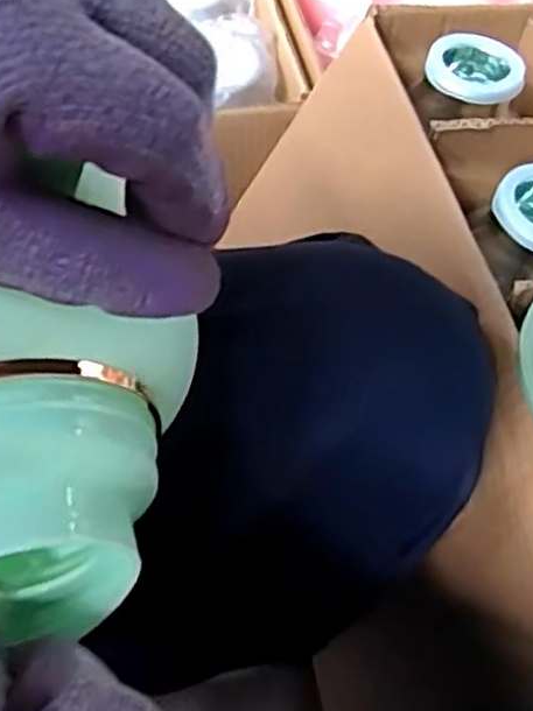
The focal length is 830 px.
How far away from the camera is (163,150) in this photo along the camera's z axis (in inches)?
6.65

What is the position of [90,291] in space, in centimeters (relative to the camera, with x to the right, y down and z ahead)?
(-4.1, -1.5, 19.1)

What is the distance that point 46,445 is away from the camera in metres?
0.203

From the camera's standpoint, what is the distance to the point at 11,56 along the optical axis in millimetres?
150

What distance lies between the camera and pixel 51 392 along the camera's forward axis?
209 millimetres

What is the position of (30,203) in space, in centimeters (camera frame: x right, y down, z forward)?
(-5.2, -3.4, 18.1)

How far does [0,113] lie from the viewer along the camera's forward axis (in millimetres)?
156

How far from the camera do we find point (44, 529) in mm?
199

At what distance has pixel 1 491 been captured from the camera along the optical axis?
0.198 m

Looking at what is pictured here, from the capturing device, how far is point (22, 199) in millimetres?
180

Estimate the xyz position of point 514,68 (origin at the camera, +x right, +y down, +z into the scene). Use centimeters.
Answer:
(15.4, -17.9, 49.9)

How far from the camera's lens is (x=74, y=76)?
0.156 m
